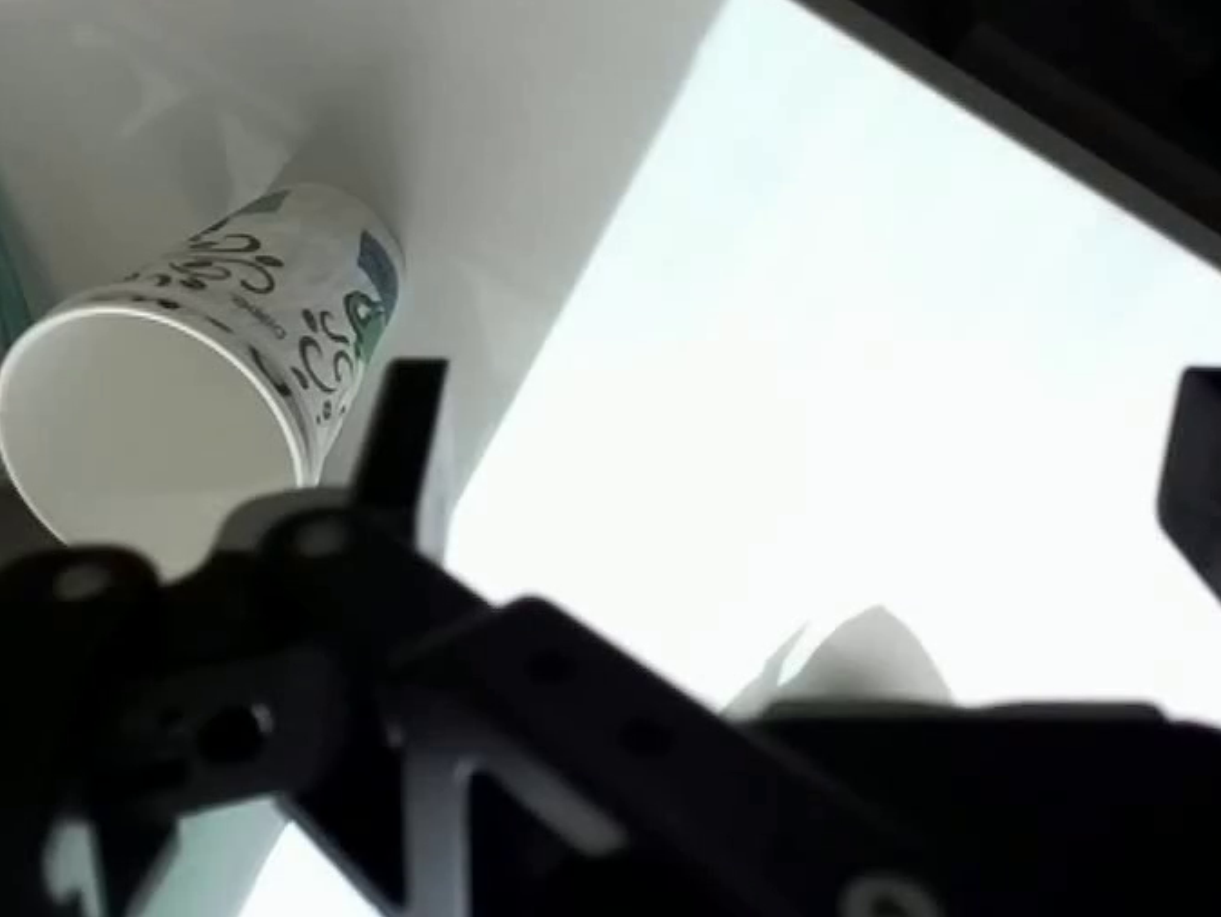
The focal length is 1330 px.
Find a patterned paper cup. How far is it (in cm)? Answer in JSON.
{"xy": [178, 383], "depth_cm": 35.2}
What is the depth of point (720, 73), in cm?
40.1
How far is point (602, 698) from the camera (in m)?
0.088
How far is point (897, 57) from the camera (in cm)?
39.5
